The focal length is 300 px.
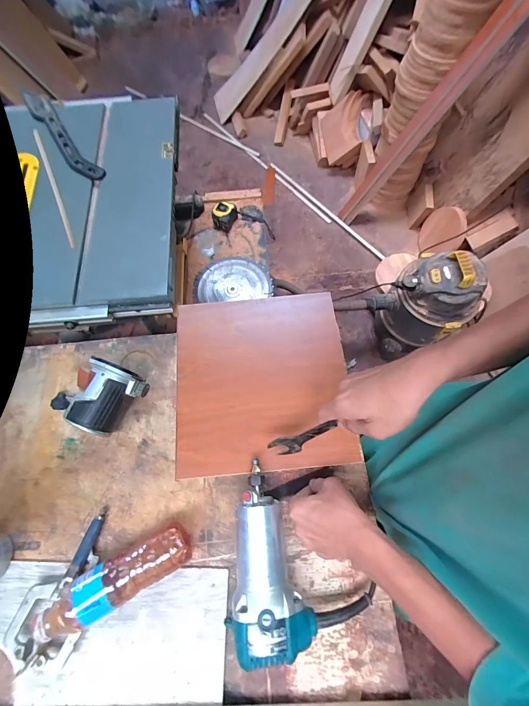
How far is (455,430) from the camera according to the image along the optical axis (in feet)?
0.97

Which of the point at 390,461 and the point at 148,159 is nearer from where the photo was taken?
the point at 390,461

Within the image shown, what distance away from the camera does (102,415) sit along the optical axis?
43.5 centimetres

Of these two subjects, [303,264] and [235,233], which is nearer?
[235,233]

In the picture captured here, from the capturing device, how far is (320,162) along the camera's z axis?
1749 mm

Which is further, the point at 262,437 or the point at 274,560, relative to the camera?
the point at 262,437

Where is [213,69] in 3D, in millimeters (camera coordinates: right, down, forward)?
(-347, -1940, 2065)

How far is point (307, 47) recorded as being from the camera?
1589mm

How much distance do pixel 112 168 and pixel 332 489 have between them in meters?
0.77

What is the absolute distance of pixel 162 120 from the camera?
0.70 m

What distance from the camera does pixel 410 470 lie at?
352mm

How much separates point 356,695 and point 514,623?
286 mm

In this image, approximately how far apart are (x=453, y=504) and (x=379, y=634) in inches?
9.88

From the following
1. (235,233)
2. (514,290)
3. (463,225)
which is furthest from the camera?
(463,225)

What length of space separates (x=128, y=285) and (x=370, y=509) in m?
0.56

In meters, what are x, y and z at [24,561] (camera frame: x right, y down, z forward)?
(-0.337, 0.293, 0.424)

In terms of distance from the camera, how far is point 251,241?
0.97 m

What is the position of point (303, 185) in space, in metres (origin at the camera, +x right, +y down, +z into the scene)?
(0.226, -0.971, 1.751)

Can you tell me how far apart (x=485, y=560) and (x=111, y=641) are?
45.3 centimetres

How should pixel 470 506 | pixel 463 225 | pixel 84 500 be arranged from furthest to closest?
1. pixel 463 225
2. pixel 84 500
3. pixel 470 506

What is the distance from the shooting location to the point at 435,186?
1.45 meters

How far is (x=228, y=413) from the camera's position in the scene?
0.48 metres

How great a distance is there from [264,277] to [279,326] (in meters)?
0.43
